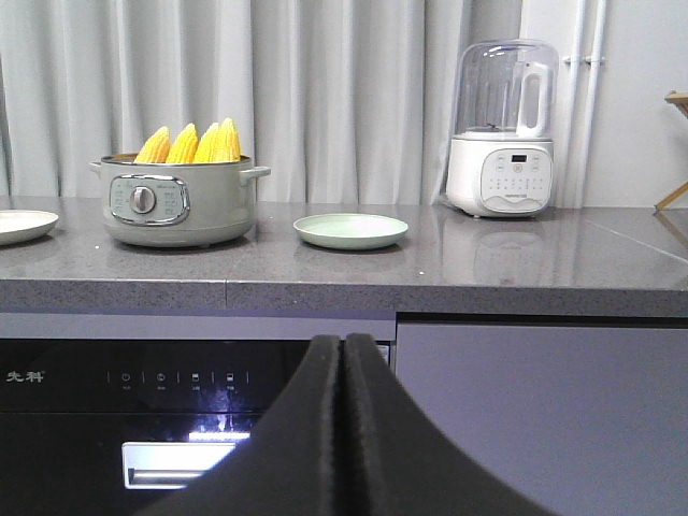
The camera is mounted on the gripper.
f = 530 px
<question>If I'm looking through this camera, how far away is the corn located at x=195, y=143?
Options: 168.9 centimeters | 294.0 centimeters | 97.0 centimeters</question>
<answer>97.0 centimeters</answer>
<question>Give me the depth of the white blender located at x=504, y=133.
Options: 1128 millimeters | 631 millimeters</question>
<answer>1128 millimeters</answer>
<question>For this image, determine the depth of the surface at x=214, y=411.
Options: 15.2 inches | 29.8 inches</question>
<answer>29.8 inches</answer>
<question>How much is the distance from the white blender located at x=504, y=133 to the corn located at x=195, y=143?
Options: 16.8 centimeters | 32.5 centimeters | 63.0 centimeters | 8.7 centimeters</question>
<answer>63.0 centimeters</answer>
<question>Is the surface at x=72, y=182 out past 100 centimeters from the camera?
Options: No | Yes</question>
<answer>Yes</answer>
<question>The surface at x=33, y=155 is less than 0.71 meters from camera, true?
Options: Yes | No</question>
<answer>No</answer>
